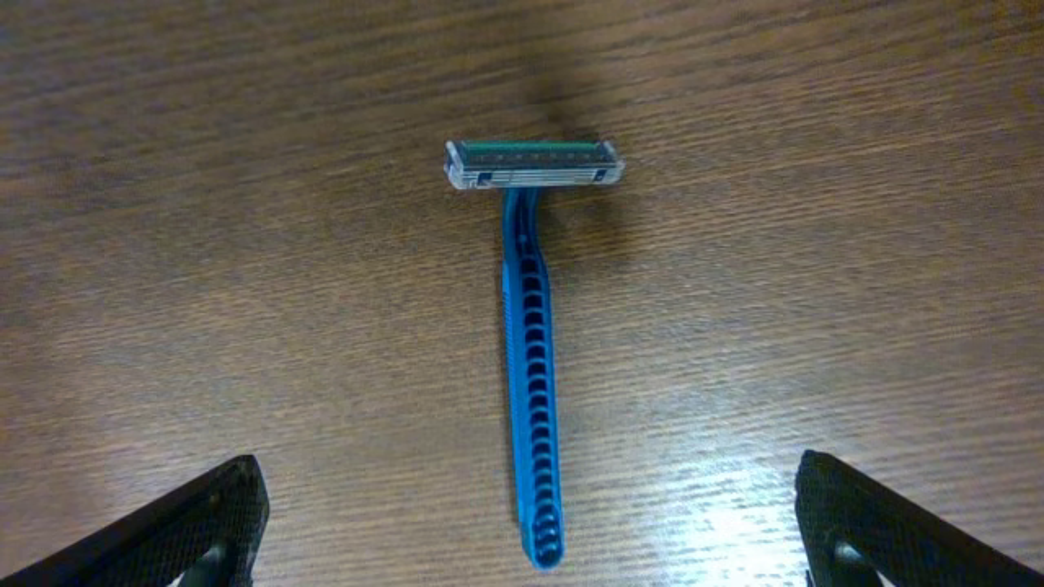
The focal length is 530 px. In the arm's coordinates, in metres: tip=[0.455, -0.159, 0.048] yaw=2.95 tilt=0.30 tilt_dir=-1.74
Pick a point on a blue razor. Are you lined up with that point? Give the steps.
Blue razor: pixel (524, 165)
Spot straight below the gripper: (518, 398)
Gap right in the picture ≈ 0.002 m
Gap up in the picture ≈ 0.060 m
Picture right, in the arm's axes = (cos(yaw), sin(yaw)) = (cos(2.95), sin(2.95)) = (-0.982, 0.190)
Picture up, in the arm's axes = (-sin(yaw), cos(yaw)) = (-0.190, -0.982)
Move = gap right · picture right + gap up · picture up = 0.002 · (-0.982, 0.190) + 0.060 · (-0.190, -0.982) = (-0.013, -0.059) m
New position = tip + move = (0.455, -0.159) + (-0.013, -0.059) = (0.442, -0.218) m
Distance to move = √((-0.013)² + (-0.059)²) = 0.060 m
Lined up (within 0.02 m)? 0.060 ≥ 0.02, so no
